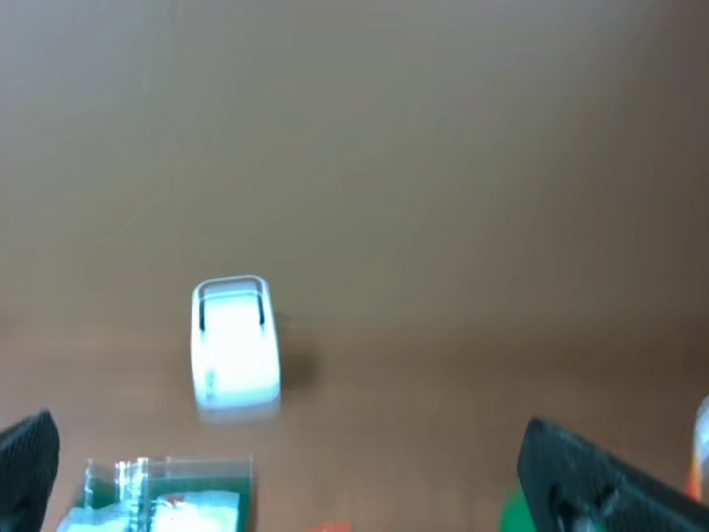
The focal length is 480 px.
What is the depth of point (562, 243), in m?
0.573
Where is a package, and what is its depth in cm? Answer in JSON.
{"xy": [173, 494], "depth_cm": 36.8}
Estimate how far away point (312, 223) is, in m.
0.607
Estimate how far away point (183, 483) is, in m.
0.379
